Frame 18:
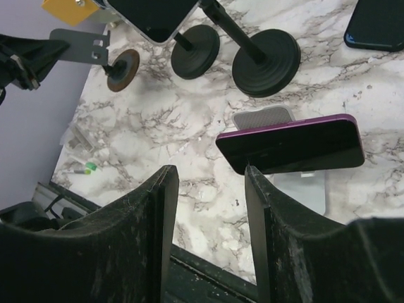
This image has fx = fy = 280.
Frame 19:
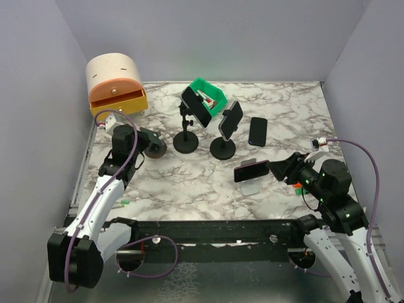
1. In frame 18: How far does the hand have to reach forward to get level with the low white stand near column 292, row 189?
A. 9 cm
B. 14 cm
A.
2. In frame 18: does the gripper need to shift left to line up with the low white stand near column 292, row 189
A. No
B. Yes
A.
